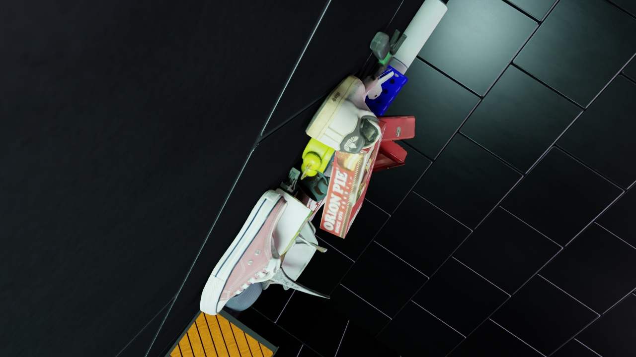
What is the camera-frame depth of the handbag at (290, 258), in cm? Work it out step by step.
Edges: (311, 222), (263, 289)
Real size across the line of sight ≈ 21.9 cm
Size in the image = √((311 - 263)² + (289 - 222)²) = 82 px
Focal length ≈ 460 px
Distance from the camera = focal length · real size / size in the image = 460 · 21.9 / 82 = 122.9 cm
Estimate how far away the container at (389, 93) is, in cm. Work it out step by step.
Edges: (399, 71), (371, 110)
Real size across the line of sight ≈ 12.2 cm
Size in the image = √((399 - 371)² + (110 - 71)²) = 48 px
Distance from the camera = focal length · real size / size in the image = 460 · 12.2 / 48 = 116.9 cm
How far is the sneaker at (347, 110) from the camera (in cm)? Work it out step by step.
Edges: (362, 81), (318, 141)
Real size across the line of sight ≈ 12.3 cm
Size in the image = √((362 - 318)² + (141 - 81)²) = 74 px
Distance from the camera = focal length · real size / size in the image = 460 · 12.3 / 74 = 76.5 cm
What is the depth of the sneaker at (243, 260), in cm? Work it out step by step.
Edges: (285, 198), (208, 314)
Real size across the line of sight ≈ 23.2 cm
Size in the image = √((285 - 208)² + (314 - 198)²) = 139 px
Distance from the camera = focal length · real size / size in the image = 460 · 23.2 / 139 = 76.8 cm
